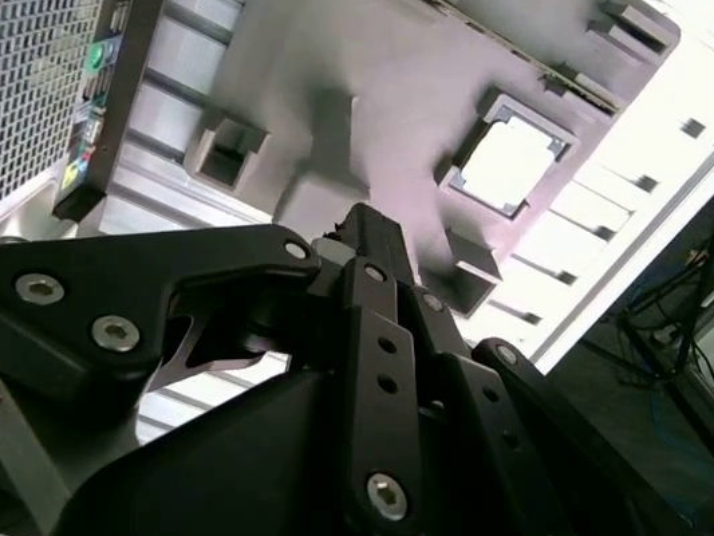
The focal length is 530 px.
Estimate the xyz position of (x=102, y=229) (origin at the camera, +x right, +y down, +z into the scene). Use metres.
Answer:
(-0.174, -0.026, 0.355)

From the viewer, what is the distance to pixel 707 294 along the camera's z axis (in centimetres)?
113.0

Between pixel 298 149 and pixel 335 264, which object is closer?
pixel 335 264

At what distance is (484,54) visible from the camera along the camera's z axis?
0.297 metres

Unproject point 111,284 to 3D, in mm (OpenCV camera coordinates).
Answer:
(-39, 3, 81)

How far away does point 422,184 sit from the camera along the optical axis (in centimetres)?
33.5

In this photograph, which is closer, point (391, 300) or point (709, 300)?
point (391, 300)

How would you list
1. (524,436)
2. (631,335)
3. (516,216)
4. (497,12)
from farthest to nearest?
(631,335)
(516,216)
(497,12)
(524,436)

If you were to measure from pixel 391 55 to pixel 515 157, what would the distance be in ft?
0.299

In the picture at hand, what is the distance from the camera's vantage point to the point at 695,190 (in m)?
0.347

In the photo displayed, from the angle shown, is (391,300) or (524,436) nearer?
(524,436)

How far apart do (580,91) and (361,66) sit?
0.119 m

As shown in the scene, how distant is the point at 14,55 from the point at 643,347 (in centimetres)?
126.7

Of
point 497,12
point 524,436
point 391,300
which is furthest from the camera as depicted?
point 497,12

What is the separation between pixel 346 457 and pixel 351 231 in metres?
0.095

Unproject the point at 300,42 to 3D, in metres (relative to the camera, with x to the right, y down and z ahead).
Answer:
(-0.031, -0.125, 0.292)

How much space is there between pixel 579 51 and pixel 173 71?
22.9cm

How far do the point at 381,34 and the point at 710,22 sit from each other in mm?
180

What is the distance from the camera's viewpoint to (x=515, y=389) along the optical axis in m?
0.114

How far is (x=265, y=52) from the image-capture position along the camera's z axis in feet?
0.965

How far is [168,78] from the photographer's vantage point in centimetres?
30.5

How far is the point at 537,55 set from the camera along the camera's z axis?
0.298 meters

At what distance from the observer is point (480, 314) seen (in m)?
0.396
